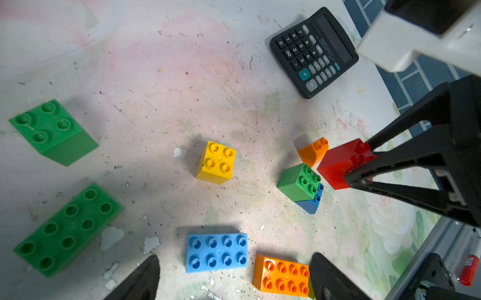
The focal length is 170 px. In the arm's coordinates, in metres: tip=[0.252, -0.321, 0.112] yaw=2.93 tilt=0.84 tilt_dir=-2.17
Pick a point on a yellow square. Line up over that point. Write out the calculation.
Yellow square: pixel (216, 165)
Spot straight below the gripper: (203, 239)
Offset right in the picture: about 0.004 m
Offset up in the picture: about 0.065 m
Picture right, in the arm's axes = (cos(yaw), sin(yaw)) = (cos(2.93), sin(2.93)) = (-0.978, 0.210)
Picture up, in the arm's axes = (-sin(yaw), cos(yaw)) = (-0.210, -0.978)
Move = offset right * picture right + offset up * picture up = 0.004 * (-0.978, 0.210) + 0.065 * (-0.210, -0.978) = (-0.018, -0.063) m
Target = tip + move = (0.252, -0.321) + (-0.018, -0.063) = (0.234, -0.384) m
Distance to move = sqrt((-0.018)^2 + (-0.063)^2) = 0.066 m
Already lined up (within 0.02 m)? 0.066 >= 0.02, so no
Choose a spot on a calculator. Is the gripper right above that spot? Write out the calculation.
Calculator: pixel (313, 49)
Spot straight below the gripper: (203, 239)
Offset right in the picture: about 0.182 m
Offset up in the picture: about 0.291 m
Picture right, in the arm's axes = (cos(yaw), sin(yaw)) = (cos(2.93), sin(2.93)) = (-0.978, 0.210)
Picture up, in the arm's axes = (-sin(yaw), cos(yaw)) = (-0.210, -0.978)
Move = offset right * picture right + offset up * picture up = 0.182 * (-0.978, 0.210) + 0.291 * (-0.210, -0.978) = (-0.239, -0.246) m
Target = tip + move = (0.252, -0.321) + (-0.239, -0.246) = (0.013, -0.567) m
Distance to move = sqrt((-0.239)^2 + (-0.246)^2) = 0.343 m
Lined up (within 0.02 m)? 0.343 >= 0.02, so no
